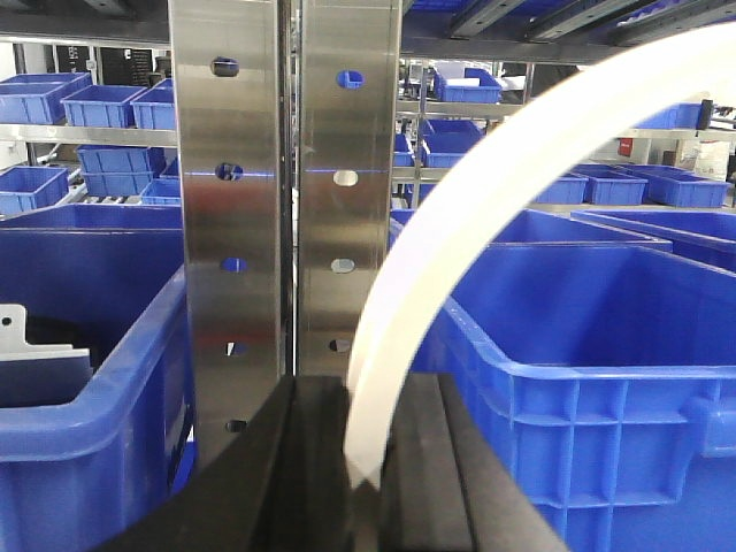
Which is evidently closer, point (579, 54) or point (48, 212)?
point (48, 212)

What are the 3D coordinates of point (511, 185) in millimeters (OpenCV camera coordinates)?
(24, -10, 86)

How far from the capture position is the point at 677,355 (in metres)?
0.617

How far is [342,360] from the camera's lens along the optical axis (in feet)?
1.038

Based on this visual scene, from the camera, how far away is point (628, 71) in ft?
0.289

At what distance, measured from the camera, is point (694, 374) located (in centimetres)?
30.0

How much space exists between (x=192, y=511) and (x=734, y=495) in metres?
0.369

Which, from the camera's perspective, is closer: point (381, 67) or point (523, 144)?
point (523, 144)

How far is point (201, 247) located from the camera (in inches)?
11.32

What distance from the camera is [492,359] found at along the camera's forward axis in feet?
1.055

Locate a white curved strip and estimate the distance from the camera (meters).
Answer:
(459,219), 0.088 meters

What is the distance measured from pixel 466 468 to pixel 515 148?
4.8 cm

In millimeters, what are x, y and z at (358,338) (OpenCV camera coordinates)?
(1, 16, 100)

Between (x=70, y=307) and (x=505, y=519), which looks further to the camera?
(x=70, y=307)

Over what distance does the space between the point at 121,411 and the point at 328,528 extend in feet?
0.631

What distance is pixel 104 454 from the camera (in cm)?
24.8

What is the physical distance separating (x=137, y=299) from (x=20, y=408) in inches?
18.16

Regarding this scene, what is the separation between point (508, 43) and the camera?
107.0 centimetres

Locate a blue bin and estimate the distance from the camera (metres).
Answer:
(598, 378), 0.300 metres
